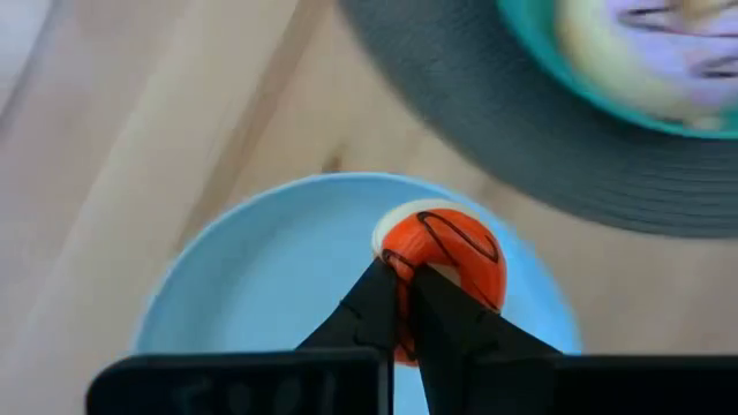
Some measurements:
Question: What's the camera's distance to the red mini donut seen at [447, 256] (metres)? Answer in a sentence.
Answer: From the viewpoint of this photo, the red mini donut seen at [447, 256] is 0.103 m away.

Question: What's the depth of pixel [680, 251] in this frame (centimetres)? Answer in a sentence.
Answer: The camera sees pixel [680, 251] at a depth of 16.9 cm.

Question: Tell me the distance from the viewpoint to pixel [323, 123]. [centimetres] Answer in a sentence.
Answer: The camera is separated from pixel [323, 123] by 16.4 cm.

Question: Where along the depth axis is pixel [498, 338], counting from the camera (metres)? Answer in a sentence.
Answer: Seen from the camera, pixel [498, 338] lies at a depth of 0.063 m.

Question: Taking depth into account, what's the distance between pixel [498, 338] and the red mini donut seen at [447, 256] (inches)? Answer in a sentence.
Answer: Taking depth into account, pixel [498, 338] and the red mini donut seen at [447, 256] are 1.6 in apart.

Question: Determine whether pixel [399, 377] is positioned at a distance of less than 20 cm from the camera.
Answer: yes

